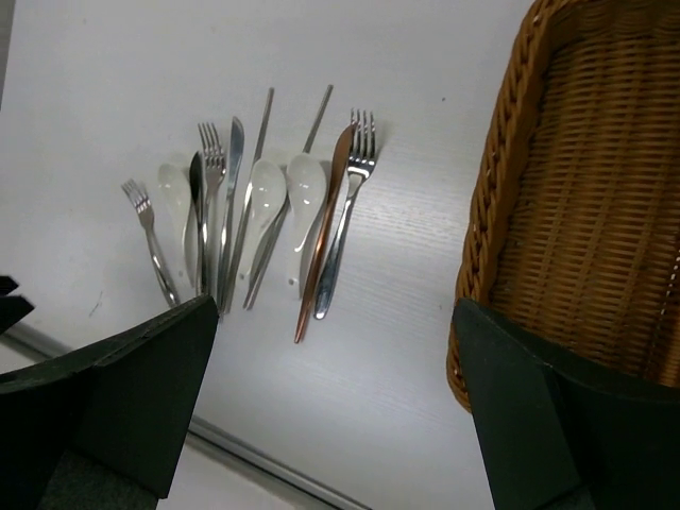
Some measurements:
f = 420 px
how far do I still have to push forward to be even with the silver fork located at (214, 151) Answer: 28.1 cm
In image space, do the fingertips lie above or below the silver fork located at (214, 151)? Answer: below
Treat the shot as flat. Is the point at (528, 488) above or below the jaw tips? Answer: below
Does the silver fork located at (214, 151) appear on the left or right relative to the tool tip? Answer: left
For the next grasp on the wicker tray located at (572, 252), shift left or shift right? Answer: right
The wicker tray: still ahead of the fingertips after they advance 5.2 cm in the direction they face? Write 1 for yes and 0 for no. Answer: 1
